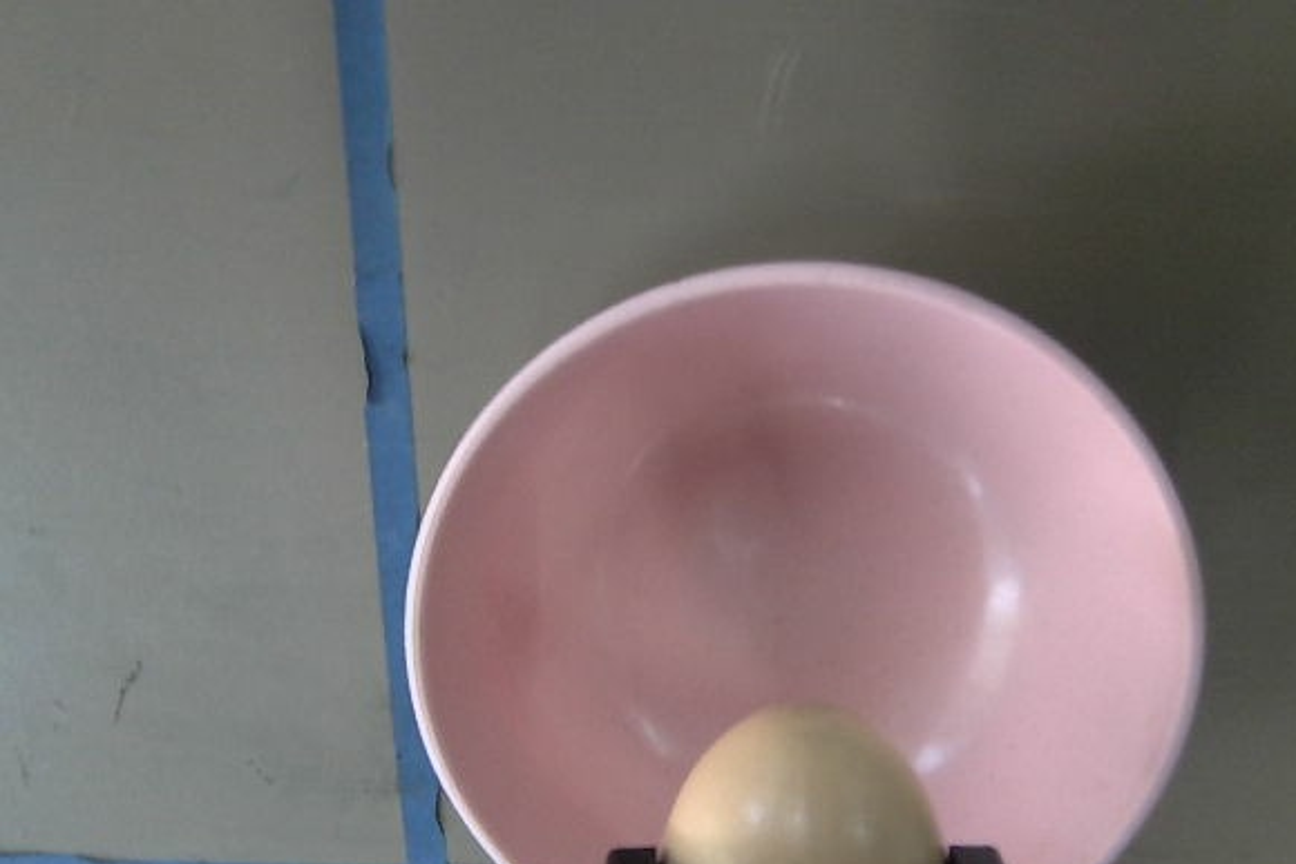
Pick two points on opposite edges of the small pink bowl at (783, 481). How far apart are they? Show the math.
True span ≈ 13.2 cm
Edge pixels: (408, 605), (1196, 582)
Span in the image = √((1196 − 408)² + (605 − 582)²) = 788 px
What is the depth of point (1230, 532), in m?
0.223
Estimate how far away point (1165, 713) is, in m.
0.179
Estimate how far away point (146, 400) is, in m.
0.225
